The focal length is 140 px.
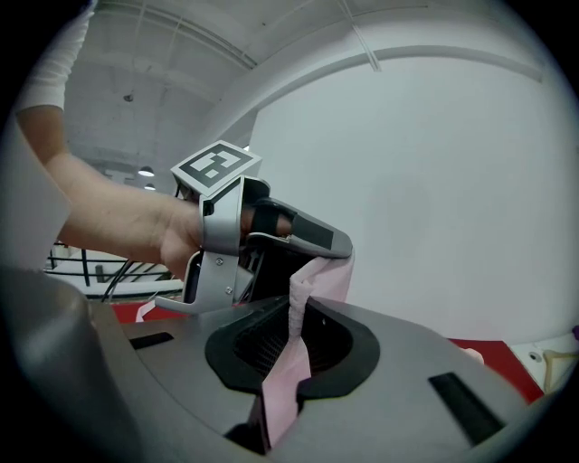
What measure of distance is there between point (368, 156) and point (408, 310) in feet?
1.914

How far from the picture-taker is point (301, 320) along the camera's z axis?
0.078 metres

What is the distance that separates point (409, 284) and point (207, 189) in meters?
0.564

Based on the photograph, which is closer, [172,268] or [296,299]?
[296,299]

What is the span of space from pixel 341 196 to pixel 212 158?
19.40 inches

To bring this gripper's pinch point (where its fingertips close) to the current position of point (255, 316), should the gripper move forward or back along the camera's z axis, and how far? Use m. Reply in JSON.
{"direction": "back", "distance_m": 0.049}

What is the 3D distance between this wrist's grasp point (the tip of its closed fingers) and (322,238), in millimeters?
59

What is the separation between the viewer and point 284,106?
2.578 ft

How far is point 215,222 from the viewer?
0.334ft

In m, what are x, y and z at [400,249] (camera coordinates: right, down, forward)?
(0.348, 0.066, 0.390)

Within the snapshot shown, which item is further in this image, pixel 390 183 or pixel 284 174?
pixel 284 174

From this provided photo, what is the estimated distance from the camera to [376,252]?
0.436 metres

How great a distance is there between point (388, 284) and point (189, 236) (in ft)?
1.778

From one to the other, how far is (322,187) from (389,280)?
451 millimetres

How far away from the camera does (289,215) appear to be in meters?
0.127

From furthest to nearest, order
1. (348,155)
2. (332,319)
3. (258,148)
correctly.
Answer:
(258,148) → (348,155) → (332,319)

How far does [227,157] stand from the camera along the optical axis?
0.120 m

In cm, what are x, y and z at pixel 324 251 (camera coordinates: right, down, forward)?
(2.7, 2.1, 12.6)

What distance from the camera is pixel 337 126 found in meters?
0.543

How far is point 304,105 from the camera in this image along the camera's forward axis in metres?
0.674

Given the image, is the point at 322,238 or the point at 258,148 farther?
the point at 258,148

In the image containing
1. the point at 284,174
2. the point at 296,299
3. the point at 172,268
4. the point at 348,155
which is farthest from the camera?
the point at 284,174

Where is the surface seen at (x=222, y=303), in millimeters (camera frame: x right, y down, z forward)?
(-62, 63, 99)

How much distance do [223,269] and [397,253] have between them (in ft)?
1.632

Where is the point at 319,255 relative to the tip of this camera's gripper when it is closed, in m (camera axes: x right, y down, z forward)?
(0.030, -0.028, 0.020)

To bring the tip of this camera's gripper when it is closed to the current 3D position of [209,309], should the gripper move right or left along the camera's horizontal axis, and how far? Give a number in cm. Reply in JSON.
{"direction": "left", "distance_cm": 6.7}

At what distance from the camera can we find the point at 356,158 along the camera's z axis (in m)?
0.492
